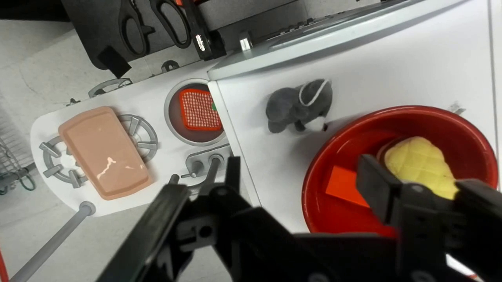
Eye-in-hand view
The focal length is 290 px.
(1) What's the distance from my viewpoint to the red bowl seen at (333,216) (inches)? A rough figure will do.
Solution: 12 inches
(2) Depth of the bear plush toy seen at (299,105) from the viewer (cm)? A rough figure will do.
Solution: 26 centimeters
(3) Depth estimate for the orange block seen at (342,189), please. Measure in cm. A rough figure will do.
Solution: 29 centimeters
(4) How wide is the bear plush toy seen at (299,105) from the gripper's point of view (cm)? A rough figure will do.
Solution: 6 centimeters
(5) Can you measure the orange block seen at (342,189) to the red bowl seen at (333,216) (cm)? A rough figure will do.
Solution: 3 centimeters
